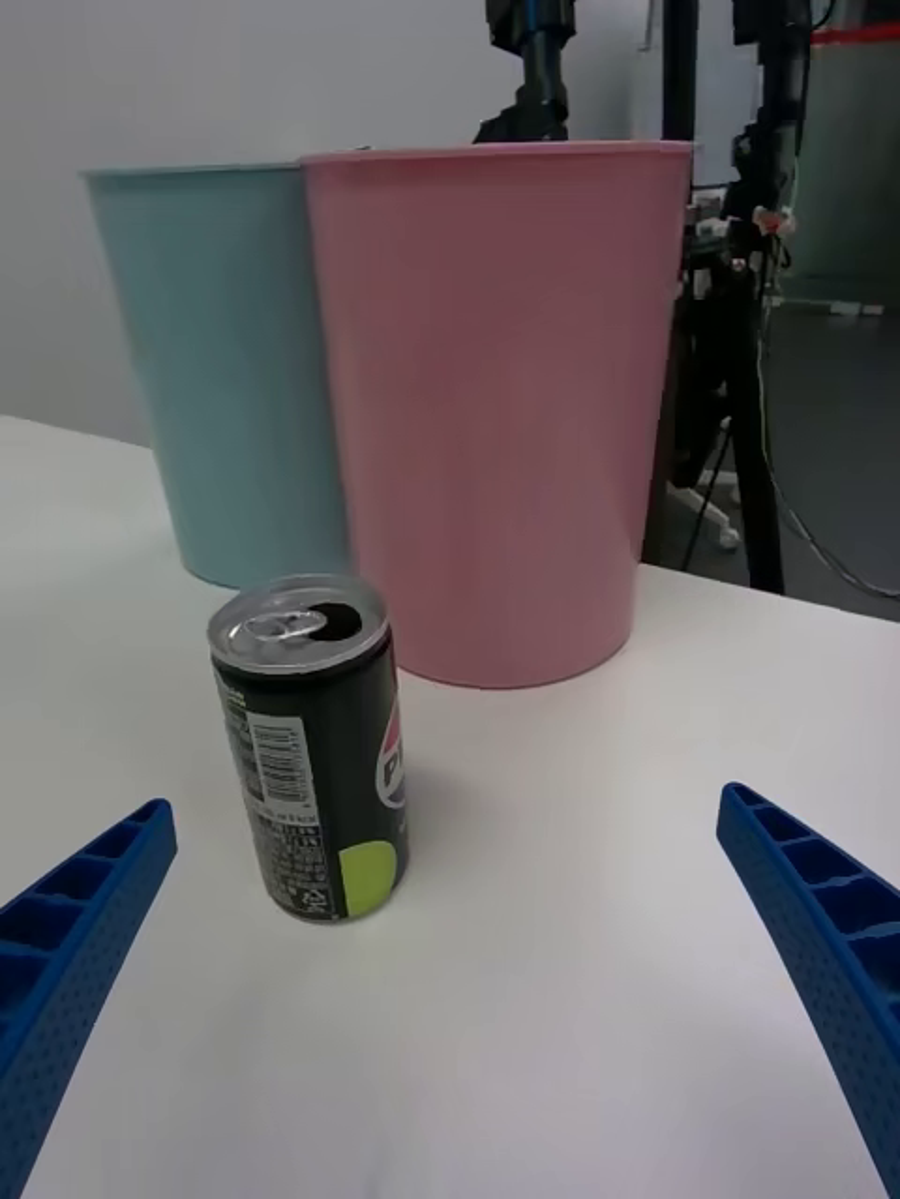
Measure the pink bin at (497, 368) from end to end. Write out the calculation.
True size ~ 21.8 cm
Endpoints: (498, 147), (516, 686)
Apparent size = sqrt((516 - 498)**2 + (686 - 147)**2) = 539 px
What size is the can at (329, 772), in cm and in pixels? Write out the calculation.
True size ~ 11.2 cm
Endpoints: (287, 579), (360, 914)
Apparent size = sqrt((360 - 287)**2 + (914 - 579)**2) = 343 px
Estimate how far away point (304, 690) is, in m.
0.195
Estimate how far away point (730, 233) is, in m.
0.761
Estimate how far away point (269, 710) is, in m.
0.198
